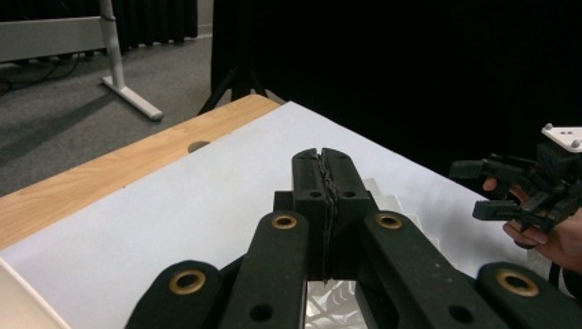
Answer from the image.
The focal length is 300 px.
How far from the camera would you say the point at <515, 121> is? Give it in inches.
29.1 inches

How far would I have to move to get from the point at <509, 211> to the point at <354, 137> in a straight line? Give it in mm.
318 millimetres

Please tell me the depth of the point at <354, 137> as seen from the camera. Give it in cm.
61.0 centimetres

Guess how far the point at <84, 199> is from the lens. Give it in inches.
15.3 inches

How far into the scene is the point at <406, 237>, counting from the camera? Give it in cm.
6.8 centimetres

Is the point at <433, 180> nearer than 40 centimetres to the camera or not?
No

